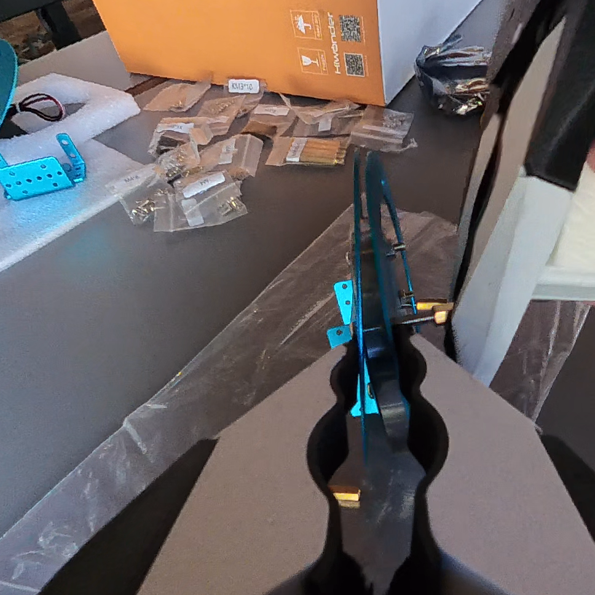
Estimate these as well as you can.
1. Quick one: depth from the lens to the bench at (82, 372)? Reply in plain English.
The bench at (82, 372) appears at a camera distance of 0.293 meters.
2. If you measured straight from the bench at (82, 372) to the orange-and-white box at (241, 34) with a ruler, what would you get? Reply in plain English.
The distance separating the bench at (82, 372) and the orange-and-white box at (241, 34) is roughly 0.321 meters.
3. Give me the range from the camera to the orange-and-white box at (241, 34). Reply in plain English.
Judging by eye, the orange-and-white box at (241, 34) is 0.473 meters from the camera.
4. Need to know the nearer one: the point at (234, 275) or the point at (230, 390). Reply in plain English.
Weighing the point at (234, 275) against the point at (230, 390) for camera distance, the nearer is the point at (230, 390).
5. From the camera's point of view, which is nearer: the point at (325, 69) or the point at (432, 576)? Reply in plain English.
In the depth comparison of the point at (325, 69) and the point at (432, 576), the closer one is the point at (432, 576).
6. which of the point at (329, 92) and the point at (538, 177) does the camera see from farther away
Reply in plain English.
Between the point at (329, 92) and the point at (538, 177), the object deeper in the scene is the point at (329, 92).
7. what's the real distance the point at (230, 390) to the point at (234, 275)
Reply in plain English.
The segment joining the point at (230, 390) and the point at (234, 275) has a length of 0.089 meters.
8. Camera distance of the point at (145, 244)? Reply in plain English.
From where the picture was taken, the point at (145, 244) is about 0.368 meters away.
